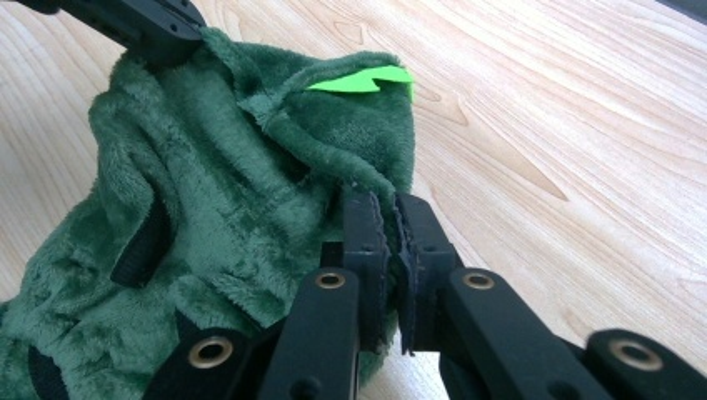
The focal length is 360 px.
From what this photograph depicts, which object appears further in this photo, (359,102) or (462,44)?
(462,44)

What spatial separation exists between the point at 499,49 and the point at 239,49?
0.632 feet

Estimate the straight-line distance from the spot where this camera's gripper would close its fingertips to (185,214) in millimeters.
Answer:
76

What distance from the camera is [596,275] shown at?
18.3 cm

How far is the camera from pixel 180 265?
0.14 meters

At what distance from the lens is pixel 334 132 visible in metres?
0.11

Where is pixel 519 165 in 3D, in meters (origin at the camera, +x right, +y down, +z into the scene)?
(0.098, -0.020, 0.212)

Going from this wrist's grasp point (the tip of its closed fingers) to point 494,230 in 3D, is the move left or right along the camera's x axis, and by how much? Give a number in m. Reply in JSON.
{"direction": "right", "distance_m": 0.068}

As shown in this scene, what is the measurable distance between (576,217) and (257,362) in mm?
196

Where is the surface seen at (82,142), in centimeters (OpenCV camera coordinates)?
(-17.6, -3.7, 23.3)

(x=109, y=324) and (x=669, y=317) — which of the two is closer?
(x=109, y=324)

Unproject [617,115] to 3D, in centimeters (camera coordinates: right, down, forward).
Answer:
(16.6, -5.2, 22.5)

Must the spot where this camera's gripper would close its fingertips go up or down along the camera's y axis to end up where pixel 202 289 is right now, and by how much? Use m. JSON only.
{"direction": "down", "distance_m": 0.024}

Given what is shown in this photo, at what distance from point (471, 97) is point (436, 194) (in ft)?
0.25

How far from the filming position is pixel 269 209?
0.405 feet

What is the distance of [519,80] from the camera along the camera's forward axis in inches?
9.48

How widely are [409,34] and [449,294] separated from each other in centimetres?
24.0

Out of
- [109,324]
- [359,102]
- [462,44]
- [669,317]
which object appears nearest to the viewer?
[359,102]

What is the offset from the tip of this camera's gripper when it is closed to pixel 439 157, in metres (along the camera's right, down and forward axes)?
(0.043, -0.032, 0.105)

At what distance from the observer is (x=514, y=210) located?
20.0 centimetres

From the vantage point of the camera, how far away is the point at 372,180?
0.10 m

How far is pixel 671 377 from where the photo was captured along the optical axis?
0.05m

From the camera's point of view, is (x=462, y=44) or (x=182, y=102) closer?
(x=182, y=102)

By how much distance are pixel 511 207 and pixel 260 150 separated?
141 millimetres

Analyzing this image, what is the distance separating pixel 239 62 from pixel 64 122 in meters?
0.18

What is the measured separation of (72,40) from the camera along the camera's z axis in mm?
278

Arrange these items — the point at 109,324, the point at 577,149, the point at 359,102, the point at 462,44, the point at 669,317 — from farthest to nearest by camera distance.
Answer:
the point at 462,44
the point at 577,149
the point at 669,317
the point at 109,324
the point at 359,102
